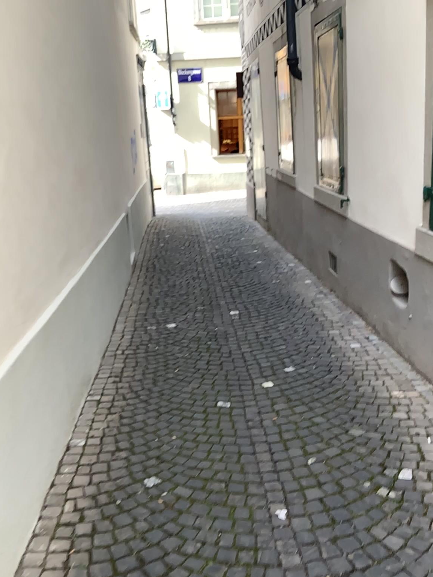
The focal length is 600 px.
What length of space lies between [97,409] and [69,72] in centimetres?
217

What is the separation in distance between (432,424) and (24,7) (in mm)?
2857

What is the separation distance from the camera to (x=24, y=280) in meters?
2.57

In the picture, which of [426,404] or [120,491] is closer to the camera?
[120,491]

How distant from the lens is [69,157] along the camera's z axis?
3718 millimetres

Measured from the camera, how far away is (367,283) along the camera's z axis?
15.7ft

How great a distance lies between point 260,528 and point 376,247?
2.66 metres

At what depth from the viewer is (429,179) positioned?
3.23 m

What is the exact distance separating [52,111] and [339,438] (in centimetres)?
232

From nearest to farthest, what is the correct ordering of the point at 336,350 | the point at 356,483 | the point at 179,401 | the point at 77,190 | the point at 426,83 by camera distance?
1. the point at 356,483
2. the point at 426,83
3. the point at 179,401
4. the point at 77,190
5. the point at 336,350

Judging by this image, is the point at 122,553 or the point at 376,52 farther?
the point at 376,52

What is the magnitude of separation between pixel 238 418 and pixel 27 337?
4.51 feet

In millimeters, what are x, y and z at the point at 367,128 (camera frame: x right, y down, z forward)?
(1125, -1188, 4451)

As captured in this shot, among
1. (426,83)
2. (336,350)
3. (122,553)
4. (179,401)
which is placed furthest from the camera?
(336,350)

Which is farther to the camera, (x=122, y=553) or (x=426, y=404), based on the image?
(x=426, y=404)

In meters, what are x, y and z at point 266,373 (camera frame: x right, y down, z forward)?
(0.33, 0.57, 4.01)

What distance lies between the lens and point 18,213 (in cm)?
253

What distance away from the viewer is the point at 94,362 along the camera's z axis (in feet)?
13.4

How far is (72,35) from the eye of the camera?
4.10 meters

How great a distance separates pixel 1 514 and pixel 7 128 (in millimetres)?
1469

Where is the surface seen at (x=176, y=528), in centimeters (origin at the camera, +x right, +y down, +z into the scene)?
(-16, 97, 242)

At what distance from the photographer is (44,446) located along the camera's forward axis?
2657 mm

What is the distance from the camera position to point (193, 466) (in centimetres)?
289
